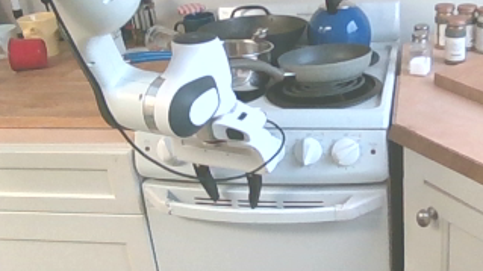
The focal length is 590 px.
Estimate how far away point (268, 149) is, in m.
1.008
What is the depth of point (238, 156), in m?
1.024
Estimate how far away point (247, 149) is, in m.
1.008
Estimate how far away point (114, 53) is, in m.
0.883
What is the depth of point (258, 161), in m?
1.009
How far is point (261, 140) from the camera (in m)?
0.995
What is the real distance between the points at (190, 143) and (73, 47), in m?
0.300
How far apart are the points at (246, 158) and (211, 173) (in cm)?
12.1
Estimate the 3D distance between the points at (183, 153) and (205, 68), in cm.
22.6
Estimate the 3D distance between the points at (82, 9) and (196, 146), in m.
0.400
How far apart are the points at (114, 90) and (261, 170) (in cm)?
27.9
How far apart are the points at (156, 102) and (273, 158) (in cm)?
24.2
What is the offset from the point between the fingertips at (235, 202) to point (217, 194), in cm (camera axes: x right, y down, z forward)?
-3.6, -1.2, 1.2
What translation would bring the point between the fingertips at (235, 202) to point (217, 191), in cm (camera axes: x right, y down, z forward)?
-3.6, -1.8, 1.1
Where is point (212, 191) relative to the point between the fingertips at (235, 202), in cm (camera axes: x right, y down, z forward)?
-4.2, -2.1, -0.4
